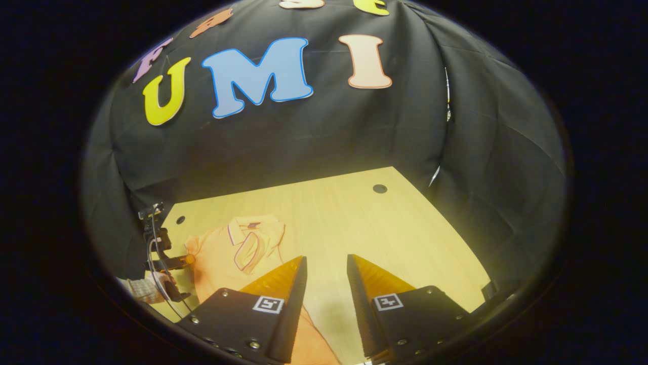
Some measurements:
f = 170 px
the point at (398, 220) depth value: 41.9 cm
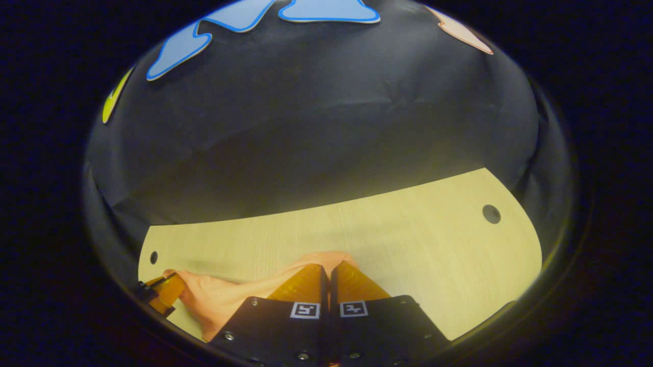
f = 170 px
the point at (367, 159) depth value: 25.7 cm
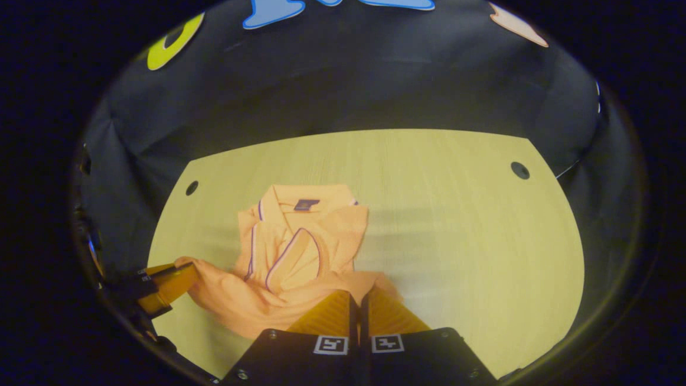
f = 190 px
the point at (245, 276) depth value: 23.5 cm
